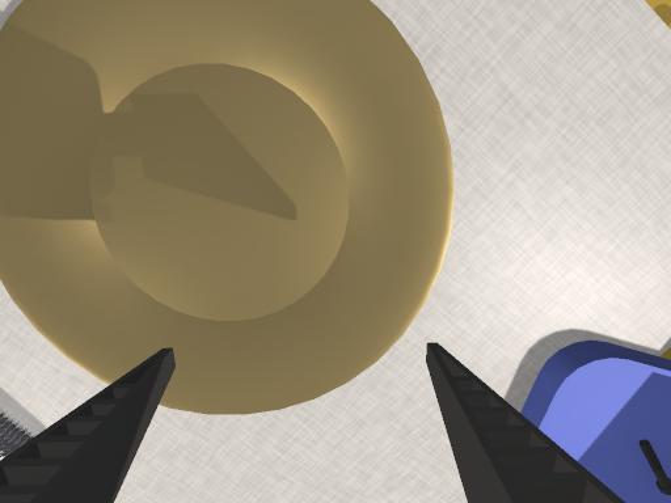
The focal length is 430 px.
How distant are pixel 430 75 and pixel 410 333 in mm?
117

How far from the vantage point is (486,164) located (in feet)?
0.62

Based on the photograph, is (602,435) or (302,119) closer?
(302,119)

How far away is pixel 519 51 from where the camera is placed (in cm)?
17.7

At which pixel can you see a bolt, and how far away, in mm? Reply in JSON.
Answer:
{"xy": [655, 466], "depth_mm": 220}

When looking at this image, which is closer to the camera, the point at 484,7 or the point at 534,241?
the point at 484,7

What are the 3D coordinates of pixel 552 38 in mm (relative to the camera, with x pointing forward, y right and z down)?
(175, 88, -86)

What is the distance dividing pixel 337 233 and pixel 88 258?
111 mm

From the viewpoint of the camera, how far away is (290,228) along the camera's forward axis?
192 mm

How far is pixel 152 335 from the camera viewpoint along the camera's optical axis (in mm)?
200

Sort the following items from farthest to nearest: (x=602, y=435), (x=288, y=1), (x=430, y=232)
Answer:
1. (x=602, y=435)
2. (x=430, y=232)
3. (x=288, y=1)

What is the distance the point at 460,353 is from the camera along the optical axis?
8.38 inches

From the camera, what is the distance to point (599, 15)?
0.568 feet

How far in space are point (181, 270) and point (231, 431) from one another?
0.297 ft

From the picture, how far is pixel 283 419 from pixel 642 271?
18.7 centimetres

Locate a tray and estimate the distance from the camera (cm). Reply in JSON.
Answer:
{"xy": [607, 413], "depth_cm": 21.8}

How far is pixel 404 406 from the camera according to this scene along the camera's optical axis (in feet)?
0.72

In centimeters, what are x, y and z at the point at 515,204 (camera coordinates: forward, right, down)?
(19.3, 8.0, -2.1)

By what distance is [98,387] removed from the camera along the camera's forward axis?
0.22 meters

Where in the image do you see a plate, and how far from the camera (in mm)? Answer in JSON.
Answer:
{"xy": [220, 190], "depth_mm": 187}
